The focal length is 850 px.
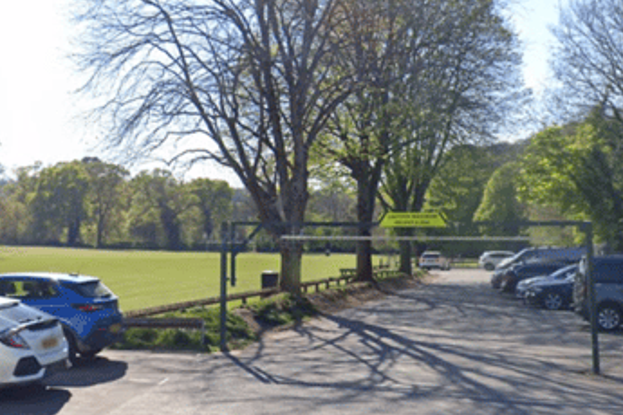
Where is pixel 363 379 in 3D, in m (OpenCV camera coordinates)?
(0.91, 3.01, 14.85)

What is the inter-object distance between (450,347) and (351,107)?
42.7 feet

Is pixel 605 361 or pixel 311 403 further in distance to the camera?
pixel 605 361

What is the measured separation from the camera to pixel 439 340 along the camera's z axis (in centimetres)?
2179

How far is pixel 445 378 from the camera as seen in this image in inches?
601

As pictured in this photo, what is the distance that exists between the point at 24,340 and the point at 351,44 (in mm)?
19400

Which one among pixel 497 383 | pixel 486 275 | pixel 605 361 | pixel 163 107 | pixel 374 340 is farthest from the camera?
pixel 486 275

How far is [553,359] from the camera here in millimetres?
17998

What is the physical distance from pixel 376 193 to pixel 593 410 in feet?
93.9

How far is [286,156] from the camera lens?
95.0 ft

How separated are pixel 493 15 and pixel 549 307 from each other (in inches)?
465

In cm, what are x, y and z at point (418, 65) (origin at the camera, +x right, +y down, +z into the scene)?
(343, -461, 2948)

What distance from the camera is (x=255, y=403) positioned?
480 inches

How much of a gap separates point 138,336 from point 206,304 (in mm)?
5019

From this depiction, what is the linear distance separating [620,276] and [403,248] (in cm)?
2556

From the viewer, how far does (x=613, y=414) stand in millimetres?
11898

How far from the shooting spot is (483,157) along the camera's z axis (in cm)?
4147

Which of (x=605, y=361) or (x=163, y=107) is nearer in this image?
(x=605, y=361)

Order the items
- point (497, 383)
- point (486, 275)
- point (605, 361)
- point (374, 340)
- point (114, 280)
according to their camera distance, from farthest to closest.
point (486, 275)
point (114, 280)
point (374, 340)
point (605, 361)
point (497, 383)

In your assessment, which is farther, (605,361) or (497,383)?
(605,361)

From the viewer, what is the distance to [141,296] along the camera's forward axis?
31413mm

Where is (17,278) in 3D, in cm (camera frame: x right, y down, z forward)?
(-552, 132, 1548)

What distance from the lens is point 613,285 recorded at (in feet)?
77.3
